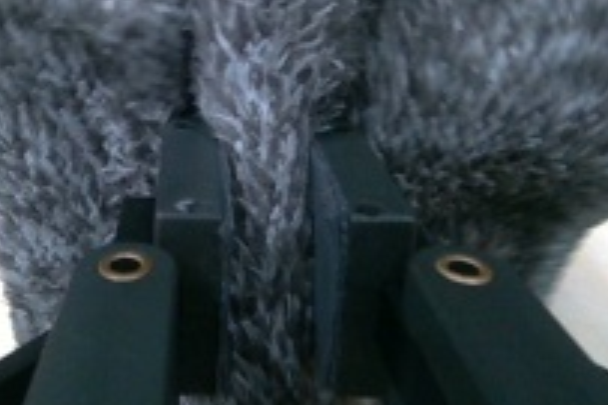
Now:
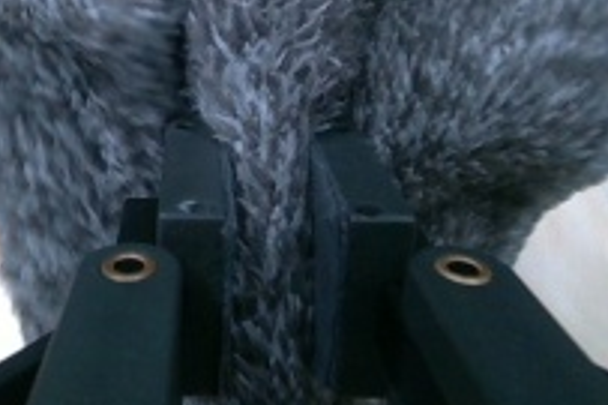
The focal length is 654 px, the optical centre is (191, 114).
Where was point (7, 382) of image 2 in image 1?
on the gripper
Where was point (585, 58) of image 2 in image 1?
moved
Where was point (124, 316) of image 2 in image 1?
on the gripper
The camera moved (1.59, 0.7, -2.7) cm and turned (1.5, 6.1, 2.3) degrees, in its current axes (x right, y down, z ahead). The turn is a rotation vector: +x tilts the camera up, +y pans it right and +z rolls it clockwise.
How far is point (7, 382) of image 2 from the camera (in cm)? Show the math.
In image 1: it moves with the camera, so can't triangulate
Depth ≈ 6.6 cm
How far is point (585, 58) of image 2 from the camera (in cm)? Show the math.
In image 1: it moved, so can't triangulate
Depth ≈ 8.1 cm
